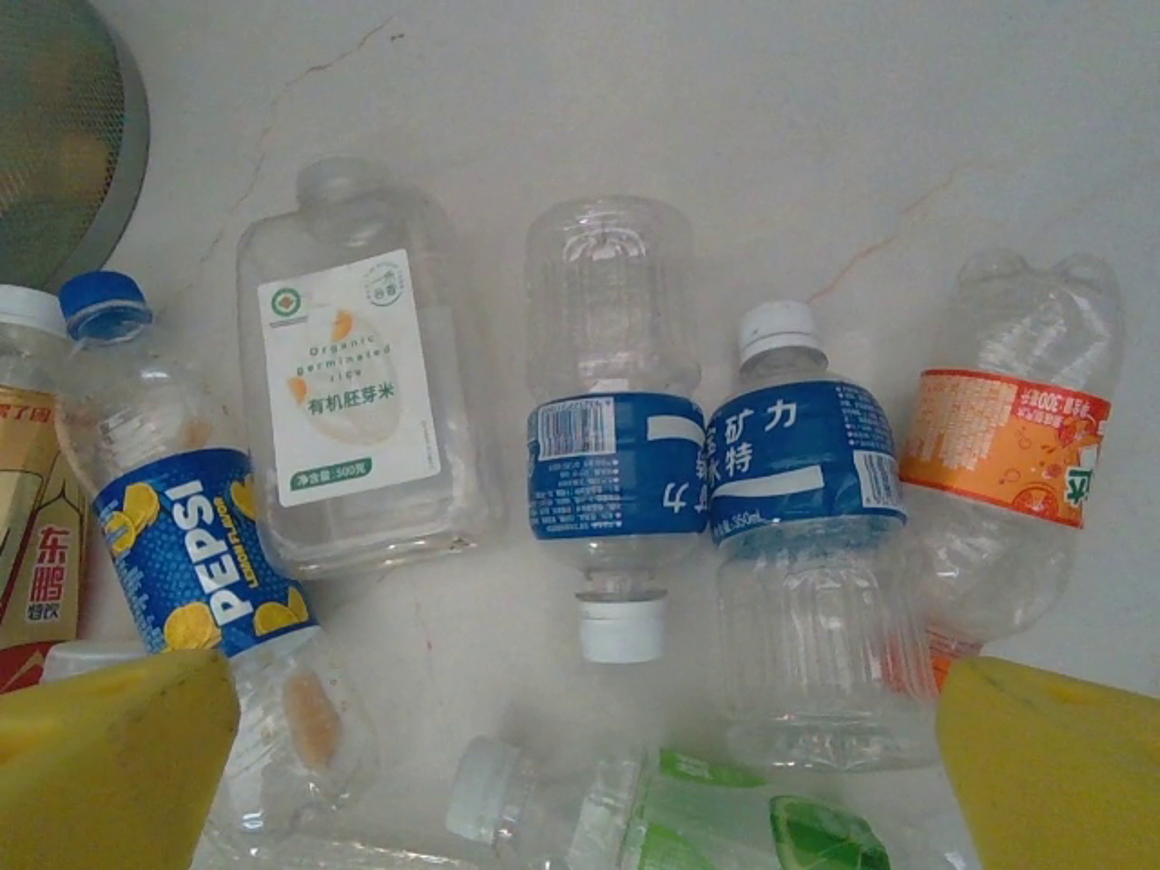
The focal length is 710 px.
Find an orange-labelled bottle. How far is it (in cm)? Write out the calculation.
Pixel: (1006, 444)
Endpoints: (945, 676), (1046, 267)
Size in pixels = sqrt((1046 - 945)^2 + (676 - 267)^2) = 421 px
Actual size ≈ 13.8 cm
Distance from the camera = focal length * actual size / size in pixels = 710 * 13.8 / 421 = 23.3 cm
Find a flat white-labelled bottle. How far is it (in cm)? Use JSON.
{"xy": [354, 379], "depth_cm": 25.7}
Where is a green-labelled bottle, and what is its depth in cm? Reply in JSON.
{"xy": [718, 840], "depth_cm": 21.3}
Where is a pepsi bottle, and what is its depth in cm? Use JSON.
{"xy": [182, 562], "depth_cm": 24.6}
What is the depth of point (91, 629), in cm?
30.1
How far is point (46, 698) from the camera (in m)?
0.076
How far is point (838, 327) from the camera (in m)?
0.291
